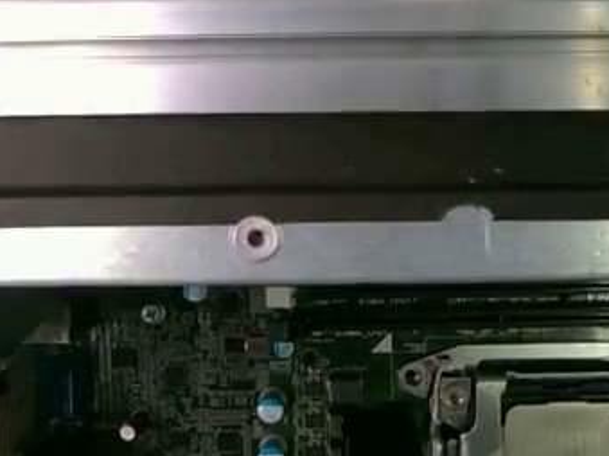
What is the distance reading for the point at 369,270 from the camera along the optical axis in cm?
7.7

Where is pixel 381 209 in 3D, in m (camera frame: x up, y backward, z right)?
(0.002, -0.077, 0.008)

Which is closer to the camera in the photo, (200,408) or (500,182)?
(500,182)

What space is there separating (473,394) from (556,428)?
0.090 feet

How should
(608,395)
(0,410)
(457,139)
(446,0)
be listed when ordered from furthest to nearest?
1. (446,0)
2. (608,395)
3. (0,410)
4. (457,139)

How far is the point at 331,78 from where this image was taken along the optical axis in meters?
0.252

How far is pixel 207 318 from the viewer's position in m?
0.229

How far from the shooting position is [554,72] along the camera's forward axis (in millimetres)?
249

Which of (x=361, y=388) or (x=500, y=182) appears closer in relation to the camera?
(x=500, y=182)

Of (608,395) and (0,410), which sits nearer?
(0,410)

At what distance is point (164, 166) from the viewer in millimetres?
76

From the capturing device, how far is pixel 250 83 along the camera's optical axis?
0.253 meters

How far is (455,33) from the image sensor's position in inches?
9.78

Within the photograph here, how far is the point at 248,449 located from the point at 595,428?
0.108 metres

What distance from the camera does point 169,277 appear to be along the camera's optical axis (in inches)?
3.08

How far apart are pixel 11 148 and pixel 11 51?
0.199 metres

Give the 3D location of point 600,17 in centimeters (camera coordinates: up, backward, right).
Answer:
(7.6, -24.5, 10.7)

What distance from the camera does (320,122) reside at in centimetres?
7.5

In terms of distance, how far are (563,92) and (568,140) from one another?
19.2cm

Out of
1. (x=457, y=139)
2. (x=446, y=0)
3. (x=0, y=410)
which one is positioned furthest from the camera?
(x=446, y=0)

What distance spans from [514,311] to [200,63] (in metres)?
0.137

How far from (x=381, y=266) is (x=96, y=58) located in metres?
0.205

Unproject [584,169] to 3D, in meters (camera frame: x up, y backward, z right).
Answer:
(0.006, -0.074, 0.030)
